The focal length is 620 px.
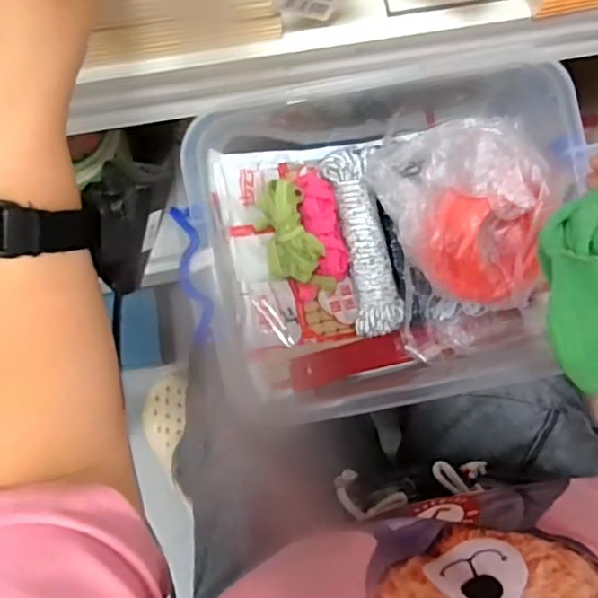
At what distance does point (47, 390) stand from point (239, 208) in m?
0.237

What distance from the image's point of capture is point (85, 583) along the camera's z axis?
0.275 meters

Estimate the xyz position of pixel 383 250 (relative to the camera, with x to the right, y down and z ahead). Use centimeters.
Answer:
(7.5, -4.1, 52.4)

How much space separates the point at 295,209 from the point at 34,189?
0.237 metres

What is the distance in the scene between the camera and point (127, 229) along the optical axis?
0.334 meters

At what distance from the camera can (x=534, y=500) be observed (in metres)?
0.325

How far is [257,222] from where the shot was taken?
20.24 inches

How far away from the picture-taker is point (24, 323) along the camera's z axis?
1.018 ft

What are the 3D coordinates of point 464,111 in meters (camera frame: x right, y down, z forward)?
(0.157, -0.174, 0.564)

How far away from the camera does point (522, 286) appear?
463mm

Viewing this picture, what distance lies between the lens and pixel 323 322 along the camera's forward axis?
53.0 centimetres

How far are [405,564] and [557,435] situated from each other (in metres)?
0.315

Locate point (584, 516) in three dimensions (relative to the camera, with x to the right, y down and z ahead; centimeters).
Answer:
(13.9, 10.5, 28.9)

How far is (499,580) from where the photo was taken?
0.271m

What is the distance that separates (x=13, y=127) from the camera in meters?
0.288

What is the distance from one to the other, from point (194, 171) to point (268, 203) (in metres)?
0.062

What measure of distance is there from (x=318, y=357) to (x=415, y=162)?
173 mm
